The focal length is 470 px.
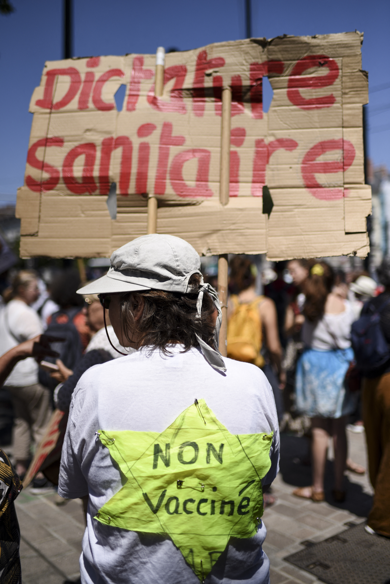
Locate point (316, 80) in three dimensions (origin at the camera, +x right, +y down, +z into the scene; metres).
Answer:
(0.56, -0.98, 2.16)

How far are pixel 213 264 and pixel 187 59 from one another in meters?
30.7

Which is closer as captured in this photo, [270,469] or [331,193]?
[270,469]

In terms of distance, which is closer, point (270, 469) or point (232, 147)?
point (270, 469)

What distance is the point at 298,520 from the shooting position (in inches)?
144

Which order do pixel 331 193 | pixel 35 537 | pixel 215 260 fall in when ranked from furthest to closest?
pixel 215 260 > pixel 35 537 > pixel 331 193

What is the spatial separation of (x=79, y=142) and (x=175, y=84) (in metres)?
0.55

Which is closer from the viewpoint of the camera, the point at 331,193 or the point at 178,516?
the point at 178,516

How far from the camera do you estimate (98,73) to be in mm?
2377

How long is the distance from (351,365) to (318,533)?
4.68 feet

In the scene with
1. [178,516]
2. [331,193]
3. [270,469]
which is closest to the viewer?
[178,516]

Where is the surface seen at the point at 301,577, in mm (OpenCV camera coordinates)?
(662, 1769, 2885)

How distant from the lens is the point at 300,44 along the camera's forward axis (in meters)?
2.15

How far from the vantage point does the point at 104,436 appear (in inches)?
49.7

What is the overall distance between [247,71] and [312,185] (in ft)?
2.06

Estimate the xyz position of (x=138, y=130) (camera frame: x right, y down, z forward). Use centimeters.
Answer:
(-28, -79, 228)

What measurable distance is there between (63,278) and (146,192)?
2837 millimetres

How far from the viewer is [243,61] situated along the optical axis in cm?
221

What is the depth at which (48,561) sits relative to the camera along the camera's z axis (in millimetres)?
3100

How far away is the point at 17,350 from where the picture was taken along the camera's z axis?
2332 millimetres

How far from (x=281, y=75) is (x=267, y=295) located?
570 centimetres

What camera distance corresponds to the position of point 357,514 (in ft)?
12.3

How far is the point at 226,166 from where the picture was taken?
217cm
